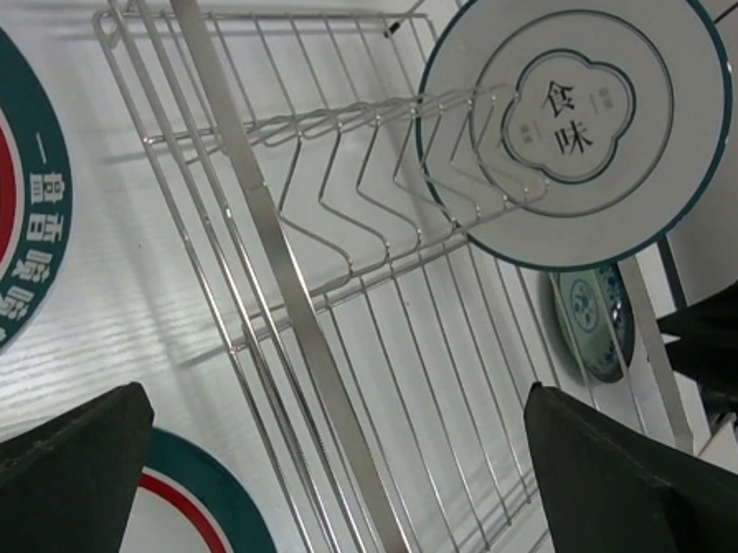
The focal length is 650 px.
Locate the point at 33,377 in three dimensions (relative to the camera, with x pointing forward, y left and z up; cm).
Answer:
(27.0, 14.3, -4.3)

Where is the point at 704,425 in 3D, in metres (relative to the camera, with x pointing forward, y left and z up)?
(0.797, -0.419, -0.186)

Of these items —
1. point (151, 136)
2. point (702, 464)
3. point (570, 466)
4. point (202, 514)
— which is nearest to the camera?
point (702, 464)

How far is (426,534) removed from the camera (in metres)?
0.412

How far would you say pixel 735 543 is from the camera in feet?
0.222

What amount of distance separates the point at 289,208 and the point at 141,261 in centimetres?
10.6

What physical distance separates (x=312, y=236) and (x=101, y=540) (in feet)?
0.949

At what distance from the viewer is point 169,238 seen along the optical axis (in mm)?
332

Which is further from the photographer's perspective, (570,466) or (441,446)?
(441,446)

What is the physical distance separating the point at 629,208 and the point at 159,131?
296mm

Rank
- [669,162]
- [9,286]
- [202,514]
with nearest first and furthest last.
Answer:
[9,286] < [202,514] < [669,162]

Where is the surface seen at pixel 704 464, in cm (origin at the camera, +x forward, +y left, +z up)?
(9.5, -5.0, -2.8)

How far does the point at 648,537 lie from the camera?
88mm

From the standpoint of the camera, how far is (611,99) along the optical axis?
0.427m

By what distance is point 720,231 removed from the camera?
0.959 meters

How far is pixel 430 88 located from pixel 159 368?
0.898ft

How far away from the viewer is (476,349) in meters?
0.495

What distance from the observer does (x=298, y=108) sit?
41.9 cm

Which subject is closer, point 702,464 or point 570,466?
point 702,464

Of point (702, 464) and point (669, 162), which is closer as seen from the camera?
point (702, 464)

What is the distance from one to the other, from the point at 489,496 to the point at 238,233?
27.1cm

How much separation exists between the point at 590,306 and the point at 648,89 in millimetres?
272

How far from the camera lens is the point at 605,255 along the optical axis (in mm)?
429
